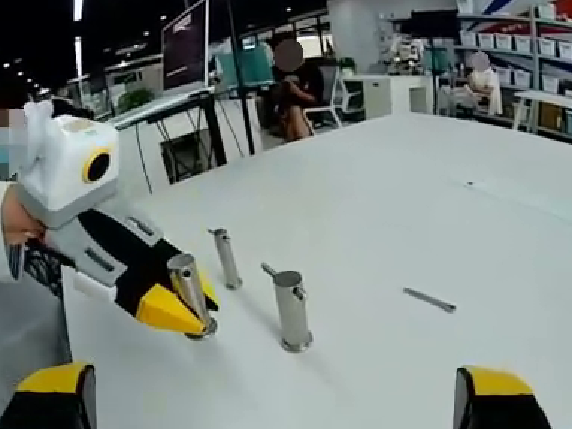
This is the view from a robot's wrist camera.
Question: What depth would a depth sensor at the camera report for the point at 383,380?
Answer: 19.3 centimeters.

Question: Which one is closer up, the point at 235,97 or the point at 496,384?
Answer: The point at 496,384.

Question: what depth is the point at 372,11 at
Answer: 504.3 centimeters.

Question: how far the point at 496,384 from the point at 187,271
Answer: 18.3 centimeters.

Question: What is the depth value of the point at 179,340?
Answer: 25.0 centimeters.

